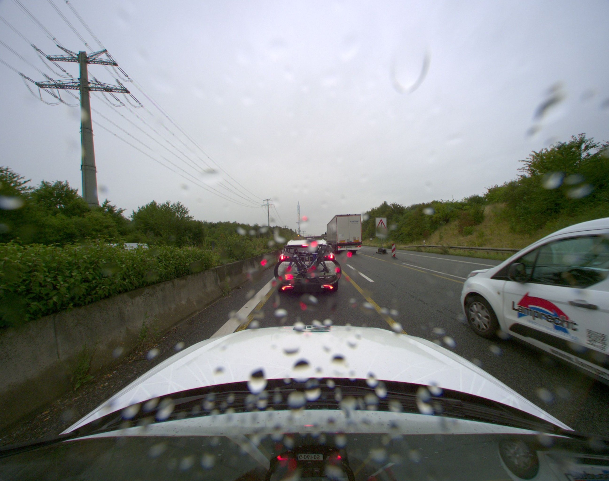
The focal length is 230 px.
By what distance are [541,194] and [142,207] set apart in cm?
5544

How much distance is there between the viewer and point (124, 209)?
123 feet

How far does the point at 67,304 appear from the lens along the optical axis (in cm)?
248

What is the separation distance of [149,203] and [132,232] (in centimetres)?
1121

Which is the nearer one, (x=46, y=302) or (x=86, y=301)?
(x=46, y=302)

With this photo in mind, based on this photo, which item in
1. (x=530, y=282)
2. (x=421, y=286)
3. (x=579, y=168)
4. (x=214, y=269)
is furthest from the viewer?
(x=579, y=168)

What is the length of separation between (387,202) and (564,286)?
67837 millimetres

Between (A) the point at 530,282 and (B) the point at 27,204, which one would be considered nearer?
(A) the point at 530,282

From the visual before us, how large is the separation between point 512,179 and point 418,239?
589 inches

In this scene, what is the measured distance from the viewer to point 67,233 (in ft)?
72.8

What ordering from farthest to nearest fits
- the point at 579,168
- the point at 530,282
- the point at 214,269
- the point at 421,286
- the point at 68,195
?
the point at 68,195 > the point at 579,168 > the point at 421,286 > the point at 214,269 > the point at 530,282

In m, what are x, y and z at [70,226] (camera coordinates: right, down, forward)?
(-23.34, -1.17, 22.29)

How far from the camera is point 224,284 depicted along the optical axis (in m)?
6.62

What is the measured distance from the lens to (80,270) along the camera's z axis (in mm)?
2705

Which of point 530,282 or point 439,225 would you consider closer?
point 530,282

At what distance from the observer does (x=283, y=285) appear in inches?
223

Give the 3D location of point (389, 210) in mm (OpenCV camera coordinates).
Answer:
(20270, -7224, 57484)

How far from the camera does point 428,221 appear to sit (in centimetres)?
3751

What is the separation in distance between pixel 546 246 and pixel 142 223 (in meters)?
50.9

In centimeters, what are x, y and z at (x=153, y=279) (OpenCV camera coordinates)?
(-264, 68, 386)

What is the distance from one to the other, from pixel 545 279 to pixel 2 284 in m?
5.58

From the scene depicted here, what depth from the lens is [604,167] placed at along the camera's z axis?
1744 cm

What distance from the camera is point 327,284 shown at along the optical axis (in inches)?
221
